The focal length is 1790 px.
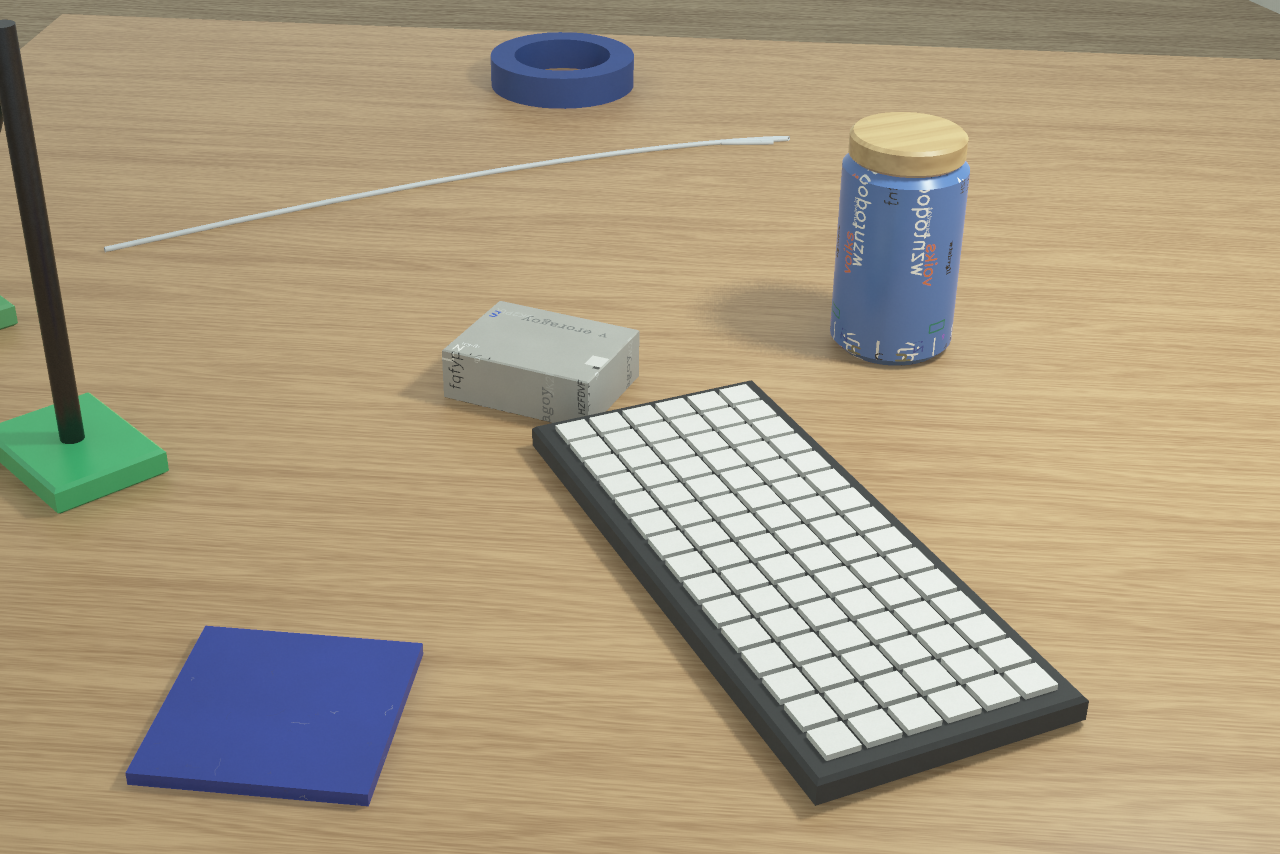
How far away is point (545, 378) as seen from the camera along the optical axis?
0.949m

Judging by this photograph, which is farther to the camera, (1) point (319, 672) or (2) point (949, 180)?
(2) point (949, 180)

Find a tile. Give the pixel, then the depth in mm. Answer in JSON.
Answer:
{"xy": [279, 716], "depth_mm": 739}

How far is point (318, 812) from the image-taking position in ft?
2.291

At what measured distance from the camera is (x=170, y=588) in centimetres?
82.6

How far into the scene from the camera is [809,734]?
0.716 m

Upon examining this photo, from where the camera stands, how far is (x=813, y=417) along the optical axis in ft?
3.183

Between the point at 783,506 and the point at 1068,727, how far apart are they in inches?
7.12

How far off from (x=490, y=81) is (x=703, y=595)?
2.421 feet

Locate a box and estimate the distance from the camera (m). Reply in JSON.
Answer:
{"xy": [540, 363], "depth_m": 0.956}

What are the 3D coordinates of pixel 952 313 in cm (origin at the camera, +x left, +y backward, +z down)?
(-17.9, -102.2, -6.5)

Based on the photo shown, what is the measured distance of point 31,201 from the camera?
84.1cm

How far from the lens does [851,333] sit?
101.8 centimetres

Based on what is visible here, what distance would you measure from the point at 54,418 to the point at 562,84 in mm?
564

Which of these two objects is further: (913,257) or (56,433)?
(913,257)

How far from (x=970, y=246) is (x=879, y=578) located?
41.5 centimetres

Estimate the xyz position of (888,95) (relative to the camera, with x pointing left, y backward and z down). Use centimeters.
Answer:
(-19.6, -141.2, -26.2)

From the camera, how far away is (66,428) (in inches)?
35.55

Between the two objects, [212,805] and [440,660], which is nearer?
[212,805]
